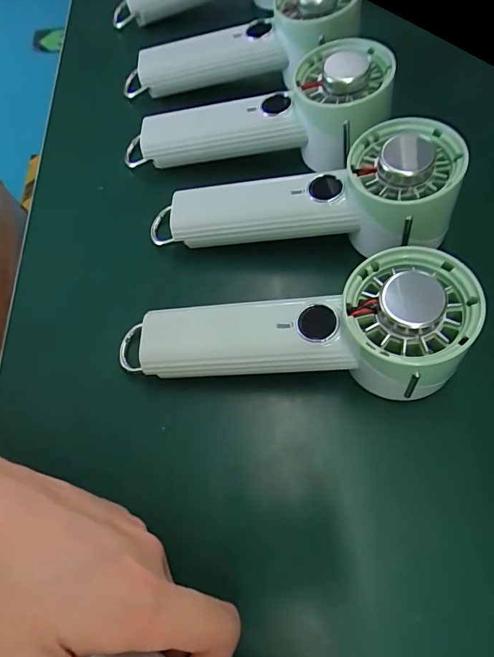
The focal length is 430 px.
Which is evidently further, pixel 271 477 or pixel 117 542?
pixel 271 477

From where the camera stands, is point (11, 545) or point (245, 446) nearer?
point (11, 545)

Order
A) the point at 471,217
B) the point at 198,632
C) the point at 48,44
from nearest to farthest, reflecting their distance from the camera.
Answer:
1. the point at 198,632
2. the point at 471,217
3. the point at 48,44

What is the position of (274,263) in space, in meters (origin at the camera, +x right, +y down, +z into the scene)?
(0.019, -0.045, 0.300)

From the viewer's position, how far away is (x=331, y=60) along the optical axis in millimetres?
273

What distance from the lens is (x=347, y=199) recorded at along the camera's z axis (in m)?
0.25

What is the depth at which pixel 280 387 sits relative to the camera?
0.28 m

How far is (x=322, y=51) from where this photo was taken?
27.8cm

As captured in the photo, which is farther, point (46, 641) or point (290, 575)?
point (290, 575)

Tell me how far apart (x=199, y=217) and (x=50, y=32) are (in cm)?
197.5

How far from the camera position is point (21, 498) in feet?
0.54

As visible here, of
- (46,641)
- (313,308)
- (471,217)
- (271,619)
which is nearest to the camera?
(46,641)

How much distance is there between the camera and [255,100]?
0.30 metres

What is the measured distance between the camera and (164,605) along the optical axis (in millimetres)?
161

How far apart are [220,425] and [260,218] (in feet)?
0.46

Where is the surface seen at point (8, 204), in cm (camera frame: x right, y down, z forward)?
(-49.7, -25.9, 89.6)

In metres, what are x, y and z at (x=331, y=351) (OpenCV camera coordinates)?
(0.043, 0.012, 0.222)

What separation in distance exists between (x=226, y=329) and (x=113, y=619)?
14.0cm

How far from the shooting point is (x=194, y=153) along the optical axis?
315 millimetres

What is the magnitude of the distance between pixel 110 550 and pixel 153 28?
44.5 cm

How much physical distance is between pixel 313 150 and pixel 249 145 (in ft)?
0.15

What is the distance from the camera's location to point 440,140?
0.24 meters

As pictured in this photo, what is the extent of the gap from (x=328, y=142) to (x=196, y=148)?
95 mm
